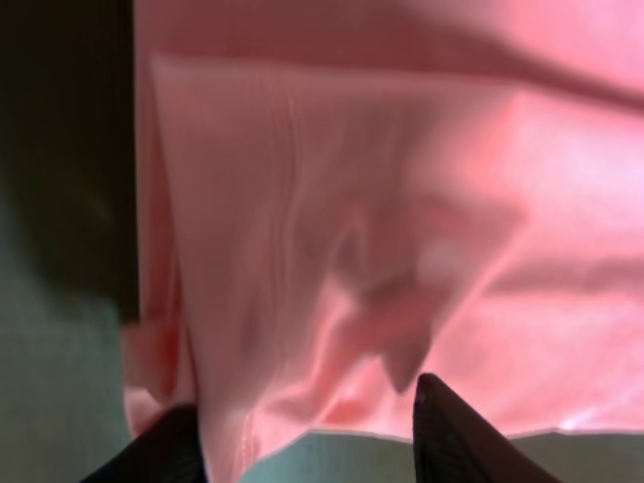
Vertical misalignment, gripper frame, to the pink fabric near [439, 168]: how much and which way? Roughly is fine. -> 44mm up.
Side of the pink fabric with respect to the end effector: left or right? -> Right.
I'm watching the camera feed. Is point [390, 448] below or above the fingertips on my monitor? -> Below.
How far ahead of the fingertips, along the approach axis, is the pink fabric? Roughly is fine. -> 23mm.
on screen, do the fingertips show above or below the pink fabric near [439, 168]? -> Below.
